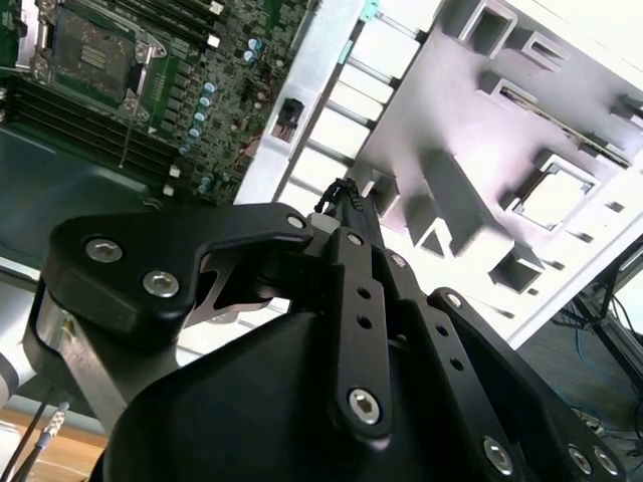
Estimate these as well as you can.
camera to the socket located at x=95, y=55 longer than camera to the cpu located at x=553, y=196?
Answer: No.
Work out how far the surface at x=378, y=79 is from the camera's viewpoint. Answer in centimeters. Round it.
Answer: The camera is 33 centimeters from the surface at x=378, y=79.
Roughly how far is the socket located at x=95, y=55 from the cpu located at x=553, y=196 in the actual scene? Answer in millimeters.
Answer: My estimate is 406 millimeters.
